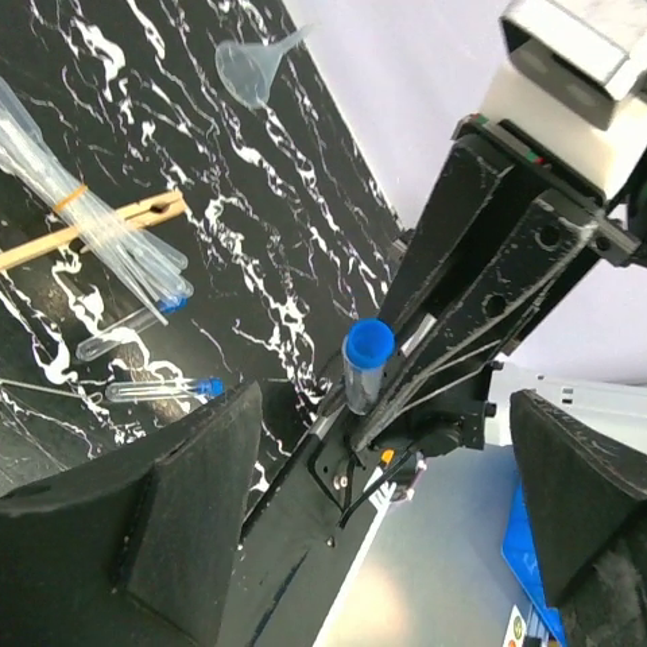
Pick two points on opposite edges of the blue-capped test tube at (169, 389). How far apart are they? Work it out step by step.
True size ≈ 8.5 cm
Endpoints: (105, 393), (222, 387)
Size in pixels = √((222 - 105)² + (393 - 387)²) = 117 px
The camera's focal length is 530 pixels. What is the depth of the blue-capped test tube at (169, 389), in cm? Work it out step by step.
Depth = focal length · true size / size in pixels = 530 · 8.5 / 117 = 38.5 cm
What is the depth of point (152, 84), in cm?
42.1
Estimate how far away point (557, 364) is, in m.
0.812
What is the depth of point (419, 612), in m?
0.569
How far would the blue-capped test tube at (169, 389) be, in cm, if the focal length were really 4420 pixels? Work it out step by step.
Depth = focal length · true size / size in pixels = 4420 · 8.5 / 117 = 321.1 cm
